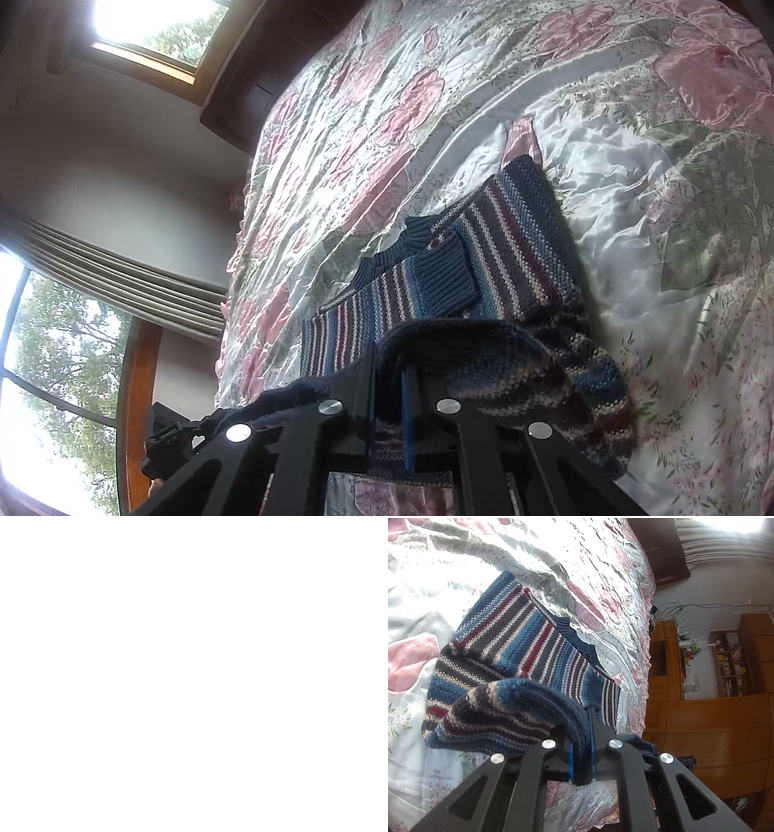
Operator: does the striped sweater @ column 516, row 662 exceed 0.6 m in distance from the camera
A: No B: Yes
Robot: A
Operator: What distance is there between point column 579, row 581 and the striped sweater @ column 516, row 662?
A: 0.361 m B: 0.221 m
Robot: A
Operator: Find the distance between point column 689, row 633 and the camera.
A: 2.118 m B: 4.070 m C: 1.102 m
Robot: A
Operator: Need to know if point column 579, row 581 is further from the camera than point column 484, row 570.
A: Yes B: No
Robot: A
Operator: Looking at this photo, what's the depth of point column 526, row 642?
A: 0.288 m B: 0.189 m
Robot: A
